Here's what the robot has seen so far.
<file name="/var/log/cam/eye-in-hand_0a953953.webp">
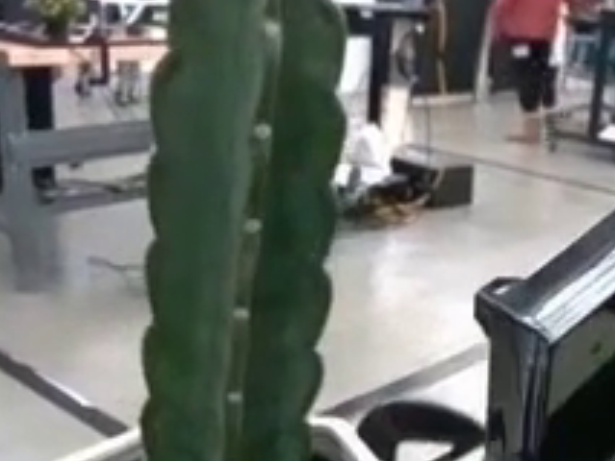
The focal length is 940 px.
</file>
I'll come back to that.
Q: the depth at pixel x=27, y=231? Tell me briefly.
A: Roughly 3.66 meters from the viewpoint.
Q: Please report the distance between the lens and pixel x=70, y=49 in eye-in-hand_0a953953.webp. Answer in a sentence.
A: Its depth is about 3.36 meters.
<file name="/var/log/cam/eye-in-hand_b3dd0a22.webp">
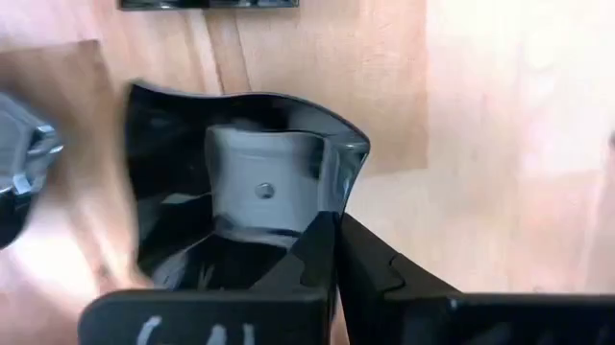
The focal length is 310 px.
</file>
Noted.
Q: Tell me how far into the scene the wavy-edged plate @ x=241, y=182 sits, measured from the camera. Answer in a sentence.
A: I'd estimate 0.14 meters.
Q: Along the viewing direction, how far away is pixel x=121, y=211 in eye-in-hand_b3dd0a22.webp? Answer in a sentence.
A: It's roughly 0.14 meters from the lens.
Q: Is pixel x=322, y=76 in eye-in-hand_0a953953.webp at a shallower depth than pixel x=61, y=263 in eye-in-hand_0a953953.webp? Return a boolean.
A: true
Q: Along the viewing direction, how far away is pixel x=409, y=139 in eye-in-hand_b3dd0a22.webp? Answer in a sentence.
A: It's roughly 0.14 meters from the lens.
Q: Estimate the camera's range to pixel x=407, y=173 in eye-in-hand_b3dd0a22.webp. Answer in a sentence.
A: Pixel x=407, y=173 in eye-in-hand_b3dd0a22.webp sits about 0.15 meters away.
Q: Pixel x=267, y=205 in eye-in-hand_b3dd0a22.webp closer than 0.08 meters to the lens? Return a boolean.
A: false
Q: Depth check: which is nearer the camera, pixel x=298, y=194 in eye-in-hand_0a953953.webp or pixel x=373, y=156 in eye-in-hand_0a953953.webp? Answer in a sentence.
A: Pretty sure it's pixel x=298, y=194 in eye-in-hand_0a953953.webp.
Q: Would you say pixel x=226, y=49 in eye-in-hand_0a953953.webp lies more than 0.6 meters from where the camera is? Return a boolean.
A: false
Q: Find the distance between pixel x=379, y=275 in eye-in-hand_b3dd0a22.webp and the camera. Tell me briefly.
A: Around 0.06 meters.
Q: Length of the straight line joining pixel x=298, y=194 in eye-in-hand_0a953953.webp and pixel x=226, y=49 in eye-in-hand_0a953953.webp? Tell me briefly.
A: Estimated: 0.05 meters.
